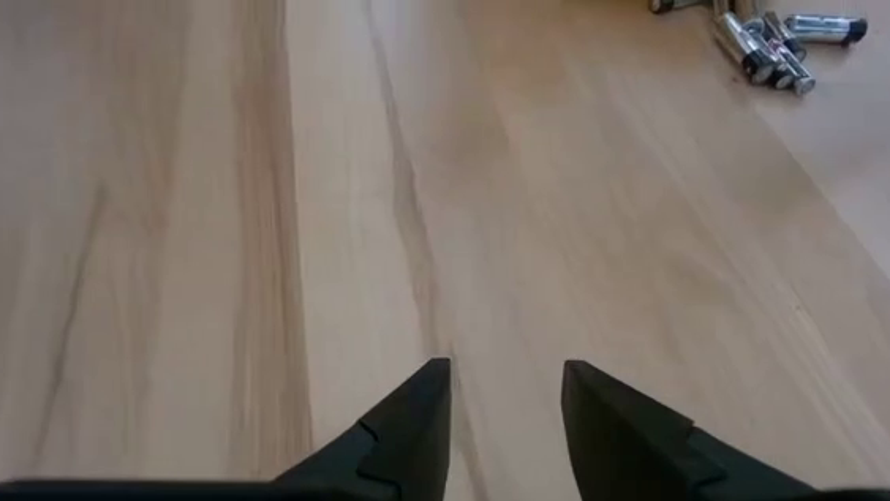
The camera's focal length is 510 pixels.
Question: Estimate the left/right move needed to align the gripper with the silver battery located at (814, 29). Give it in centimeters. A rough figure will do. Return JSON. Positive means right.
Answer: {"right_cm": 19}

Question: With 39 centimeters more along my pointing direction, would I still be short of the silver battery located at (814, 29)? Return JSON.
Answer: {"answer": false}

